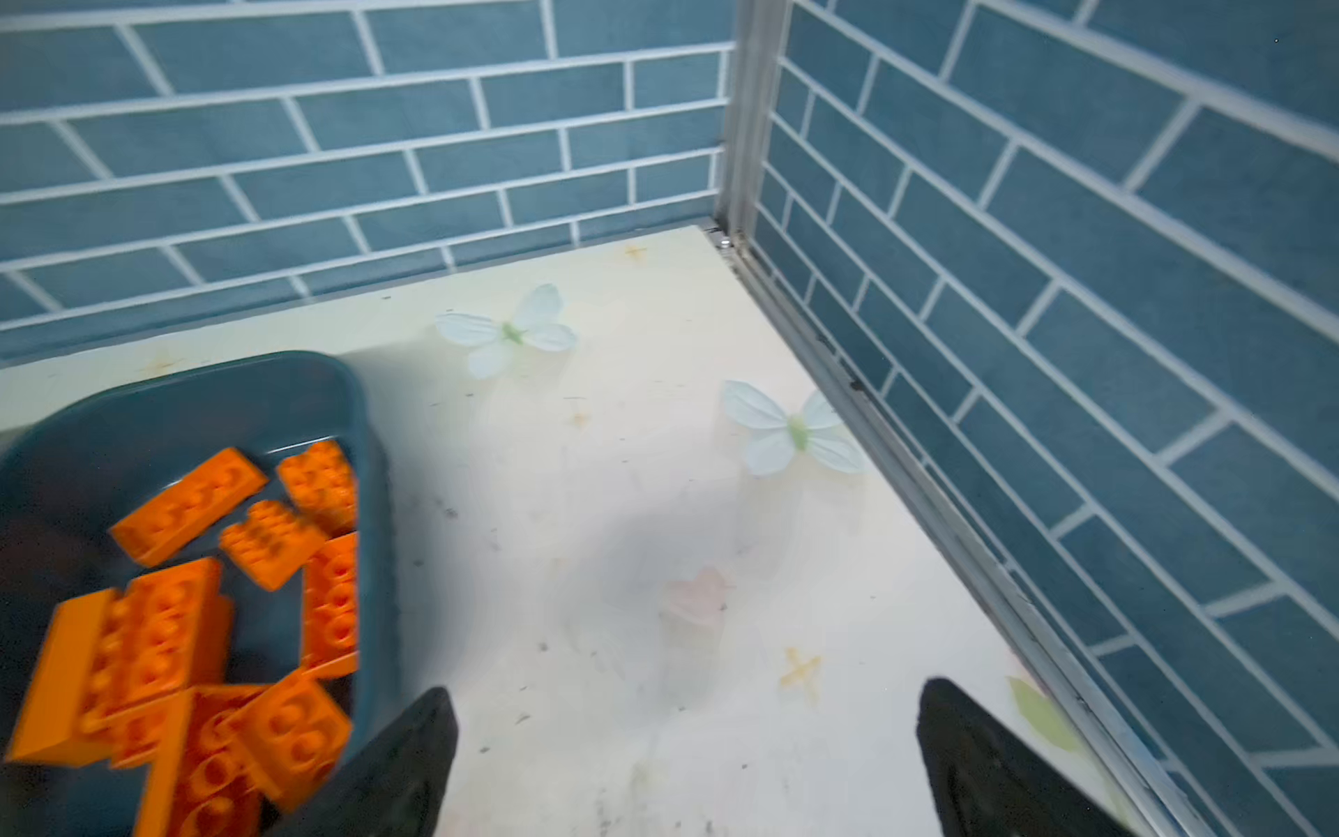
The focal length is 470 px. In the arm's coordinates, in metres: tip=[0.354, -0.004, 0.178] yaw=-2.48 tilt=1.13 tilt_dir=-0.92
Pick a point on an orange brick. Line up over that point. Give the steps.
Orange brick: pixel (174, 518)
Spot straight below the gripper: (667, 777)
Offset right in the picture ≈ -0.286 m
Offset up in the picture ≈ 0.116 m
Picture right, in the arm's axes = (cos(yaw), sin(yaw)) = (cos(-2.48), sin(-2.48)) = (-0.789, -0.614)
Picture up, in the arm's axes = (-sin(yaw), cos(yaw)) = (0.614, -0.789)
Move = offset right · picture right + offset up · picture up = -0.286 · (-0.789, -0.614) + 0.116 · (0.614, -0.789) = (0.297, 0.084) m
Target = tip + move = (0.354, -0.004) + (0.297, 0.084) = (0.651, 0.080) m
Distance to move = √(0.297² + 0.084²) = 0.309 m
Lined up before the move (within 0.02 m)? 0.309 ≥ 0.02, so no
